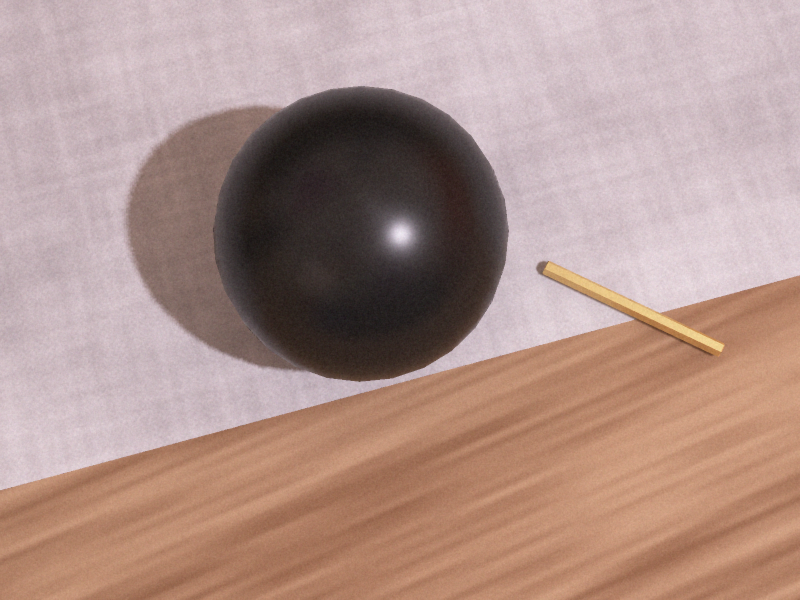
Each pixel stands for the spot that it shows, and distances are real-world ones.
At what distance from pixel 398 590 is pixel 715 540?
0.254 ft

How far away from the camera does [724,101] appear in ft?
1.04

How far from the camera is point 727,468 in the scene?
0.29 metres

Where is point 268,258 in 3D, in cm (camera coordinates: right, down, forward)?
(-2.7, -0.9, 24.7)

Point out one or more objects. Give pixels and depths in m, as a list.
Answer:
- ball (360, 233): 0.241 m

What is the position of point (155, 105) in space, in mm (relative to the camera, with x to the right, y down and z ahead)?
(-65, -51, 318)

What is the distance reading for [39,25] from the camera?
0.32 metres

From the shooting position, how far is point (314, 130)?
24.9 centimetres

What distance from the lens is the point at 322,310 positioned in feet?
0.81

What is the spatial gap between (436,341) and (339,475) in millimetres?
55

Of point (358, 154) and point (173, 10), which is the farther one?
point (173, 10)

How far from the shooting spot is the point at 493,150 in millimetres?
314

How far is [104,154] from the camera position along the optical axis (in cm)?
31.5

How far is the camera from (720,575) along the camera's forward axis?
28.8 cm

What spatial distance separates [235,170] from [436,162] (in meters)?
0.04

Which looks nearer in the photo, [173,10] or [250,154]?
[250,154]

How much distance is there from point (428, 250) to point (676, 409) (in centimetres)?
9.0
